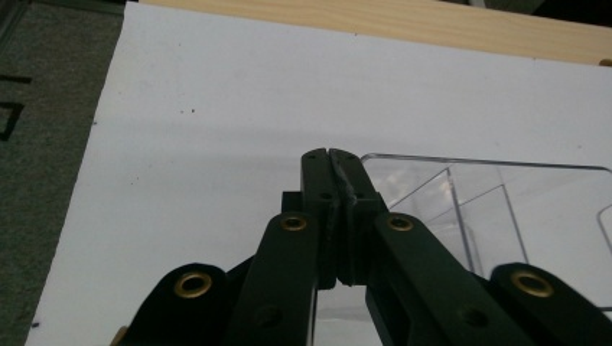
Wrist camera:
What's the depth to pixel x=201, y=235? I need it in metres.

0.199 m

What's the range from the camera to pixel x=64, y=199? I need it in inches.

30.9 in

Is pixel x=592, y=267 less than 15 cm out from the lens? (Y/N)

N

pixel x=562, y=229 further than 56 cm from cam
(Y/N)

N

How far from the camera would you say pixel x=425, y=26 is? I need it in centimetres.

35.0 cm

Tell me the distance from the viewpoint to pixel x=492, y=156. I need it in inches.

10.6 in

